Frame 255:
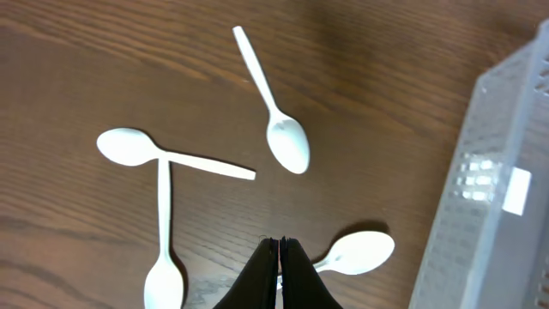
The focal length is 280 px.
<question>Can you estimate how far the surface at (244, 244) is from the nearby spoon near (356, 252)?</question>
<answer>around 0.110m</answer>
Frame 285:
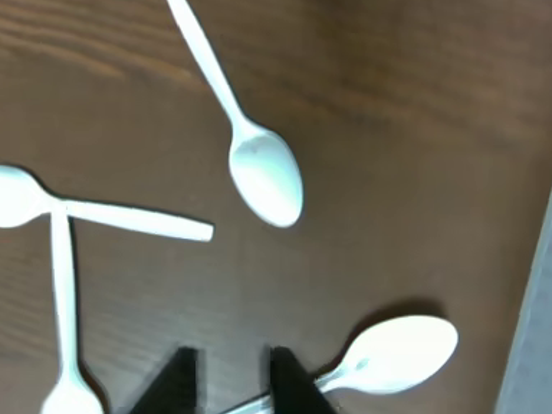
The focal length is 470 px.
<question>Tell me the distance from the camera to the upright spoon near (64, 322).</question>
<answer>around 0.269m</answer>
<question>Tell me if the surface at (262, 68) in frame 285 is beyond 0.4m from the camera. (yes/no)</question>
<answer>no</answer>
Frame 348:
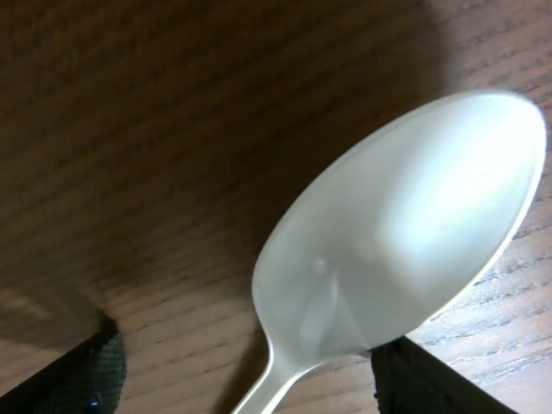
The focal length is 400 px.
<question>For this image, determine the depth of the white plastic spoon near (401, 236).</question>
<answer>around 0.080m</answer>
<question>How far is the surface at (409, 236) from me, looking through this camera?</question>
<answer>around 0.080m</answer>
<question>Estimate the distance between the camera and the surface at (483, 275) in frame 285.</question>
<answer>around 0.287m</answer>
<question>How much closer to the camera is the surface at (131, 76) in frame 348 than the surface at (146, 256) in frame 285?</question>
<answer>0.214m</answer>
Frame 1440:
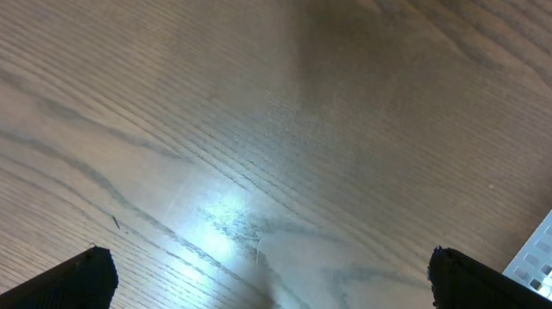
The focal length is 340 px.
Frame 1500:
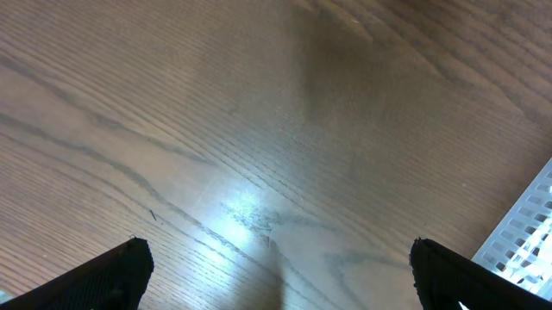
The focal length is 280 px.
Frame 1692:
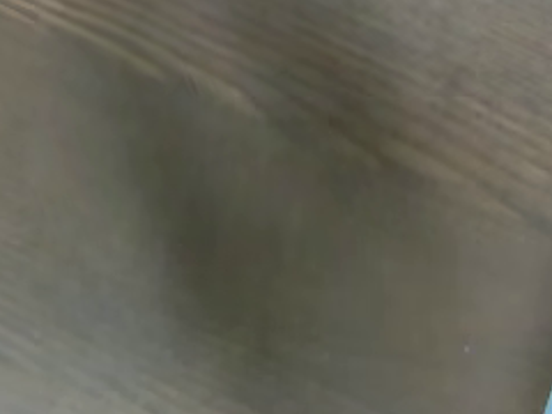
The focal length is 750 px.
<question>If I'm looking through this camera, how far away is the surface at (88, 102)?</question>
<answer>around 0.423m</answer>
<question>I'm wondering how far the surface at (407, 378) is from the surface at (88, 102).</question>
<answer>around 0.235m</answer>
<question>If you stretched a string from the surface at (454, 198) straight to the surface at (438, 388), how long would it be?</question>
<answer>around 0.109m</answer>
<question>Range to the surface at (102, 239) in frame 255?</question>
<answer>around 0.279m</answer>
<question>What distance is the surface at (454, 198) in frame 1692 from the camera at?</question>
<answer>around 0.448m</answer>
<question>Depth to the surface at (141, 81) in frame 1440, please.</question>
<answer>around 0.290m</answer>
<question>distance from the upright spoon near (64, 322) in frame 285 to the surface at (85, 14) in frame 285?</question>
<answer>around 0.194m</answer>
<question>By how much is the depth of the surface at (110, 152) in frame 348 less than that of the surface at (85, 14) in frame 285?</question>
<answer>0.218m</answer>
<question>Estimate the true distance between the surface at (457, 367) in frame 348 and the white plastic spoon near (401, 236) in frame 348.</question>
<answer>around 0.050m</answer>
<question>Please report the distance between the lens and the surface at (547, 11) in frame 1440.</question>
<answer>around 0.263m</answer>
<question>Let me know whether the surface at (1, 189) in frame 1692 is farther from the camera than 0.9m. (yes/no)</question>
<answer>no</answer>
